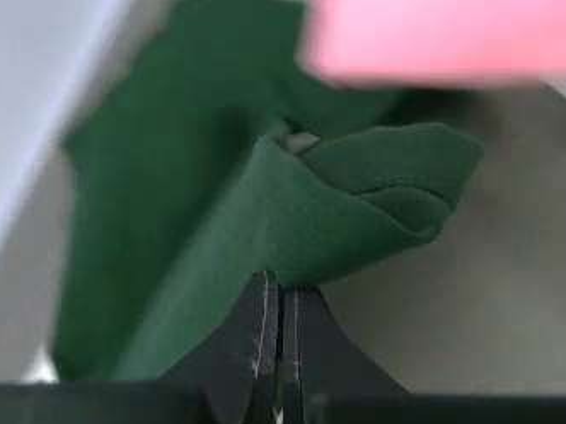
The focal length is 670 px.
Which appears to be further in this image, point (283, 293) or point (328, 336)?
point (283, 293)

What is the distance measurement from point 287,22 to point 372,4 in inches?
6.11

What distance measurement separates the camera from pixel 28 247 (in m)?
0.590

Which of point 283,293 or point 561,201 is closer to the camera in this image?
point 283,293

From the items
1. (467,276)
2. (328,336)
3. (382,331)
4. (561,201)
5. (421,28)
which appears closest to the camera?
(328,336)

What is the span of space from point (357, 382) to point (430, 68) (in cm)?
14.0

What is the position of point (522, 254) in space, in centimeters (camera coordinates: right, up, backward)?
(11.0, -2.0, -30.3)

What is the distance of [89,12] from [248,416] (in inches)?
19.83

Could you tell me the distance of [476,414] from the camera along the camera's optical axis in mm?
34

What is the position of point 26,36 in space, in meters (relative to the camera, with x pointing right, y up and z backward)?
(-0.194, 0.133, -0.508)

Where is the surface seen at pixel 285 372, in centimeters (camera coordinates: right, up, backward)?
(0.0, -2.2, -9.3)

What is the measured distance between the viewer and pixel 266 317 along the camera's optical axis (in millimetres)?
117

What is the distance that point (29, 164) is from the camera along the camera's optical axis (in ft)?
1.952

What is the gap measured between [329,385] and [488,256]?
0.245m

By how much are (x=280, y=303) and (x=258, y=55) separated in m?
0.263

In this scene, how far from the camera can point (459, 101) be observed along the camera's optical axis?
0.326 meters

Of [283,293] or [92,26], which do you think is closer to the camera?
[283,293]

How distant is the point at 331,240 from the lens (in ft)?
0.472

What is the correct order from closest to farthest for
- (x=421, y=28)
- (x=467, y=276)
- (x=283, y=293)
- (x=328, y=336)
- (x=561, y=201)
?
(x=328, y=336)
(x=283, y=293)
(x=421, y=28)
(x=561, y=201)
(x=467, y=276)

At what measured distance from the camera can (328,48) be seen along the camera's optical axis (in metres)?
0.230

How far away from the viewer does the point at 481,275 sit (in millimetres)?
315

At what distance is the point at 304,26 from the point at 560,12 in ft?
0.639

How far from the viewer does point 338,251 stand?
0.144 m
